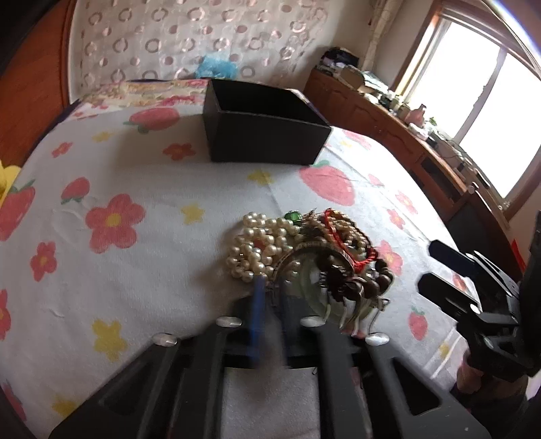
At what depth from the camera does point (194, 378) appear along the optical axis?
0.05 meters

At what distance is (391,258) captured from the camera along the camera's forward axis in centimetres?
19.4

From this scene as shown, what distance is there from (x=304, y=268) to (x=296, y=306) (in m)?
0.06

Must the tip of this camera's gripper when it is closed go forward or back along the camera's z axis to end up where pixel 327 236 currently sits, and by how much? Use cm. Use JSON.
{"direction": "forward", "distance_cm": 2.2}

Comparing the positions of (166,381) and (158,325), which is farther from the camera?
(158,325)

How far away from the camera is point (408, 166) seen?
109.9 centimetres

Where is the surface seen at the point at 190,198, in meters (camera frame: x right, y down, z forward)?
(-0.066, -0.025, 0.162)

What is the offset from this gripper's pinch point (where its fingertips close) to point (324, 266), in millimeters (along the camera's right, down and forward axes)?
(38, -9, 10)

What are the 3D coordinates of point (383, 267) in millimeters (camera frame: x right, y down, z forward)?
(101, 34, 163)

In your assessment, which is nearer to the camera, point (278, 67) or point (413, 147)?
point (413, 147)

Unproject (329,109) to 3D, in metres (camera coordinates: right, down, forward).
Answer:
(0.558, -1.122, 1.649)

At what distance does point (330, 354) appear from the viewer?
0.06m

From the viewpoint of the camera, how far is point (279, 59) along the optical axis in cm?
151.9

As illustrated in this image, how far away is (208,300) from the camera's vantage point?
12.0 centimetres

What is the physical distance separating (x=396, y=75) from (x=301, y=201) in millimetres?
2102

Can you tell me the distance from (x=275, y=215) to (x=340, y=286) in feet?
0.27

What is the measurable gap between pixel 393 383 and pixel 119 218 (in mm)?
186

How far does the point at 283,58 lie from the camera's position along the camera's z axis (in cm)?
152.4

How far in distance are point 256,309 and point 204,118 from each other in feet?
0.79

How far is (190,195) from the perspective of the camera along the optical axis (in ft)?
0.54

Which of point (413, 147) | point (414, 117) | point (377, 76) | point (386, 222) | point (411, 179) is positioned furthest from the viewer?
point (377, 76)

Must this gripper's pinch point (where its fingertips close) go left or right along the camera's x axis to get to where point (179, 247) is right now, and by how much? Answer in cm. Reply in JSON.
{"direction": "left", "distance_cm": 6.2}

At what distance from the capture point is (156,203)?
0.15 meters

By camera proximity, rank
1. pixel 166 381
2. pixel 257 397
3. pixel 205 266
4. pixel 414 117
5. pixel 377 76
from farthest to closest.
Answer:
1. pixel 377 76
2. pixel 414 117
3. pixel 205 266
4. pixel 257 397
5. pixel 166 381

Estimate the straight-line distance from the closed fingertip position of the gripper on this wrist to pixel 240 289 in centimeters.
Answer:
2.0

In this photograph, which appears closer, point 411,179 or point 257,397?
point 257,397

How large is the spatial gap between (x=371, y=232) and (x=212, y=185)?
170 millimetres
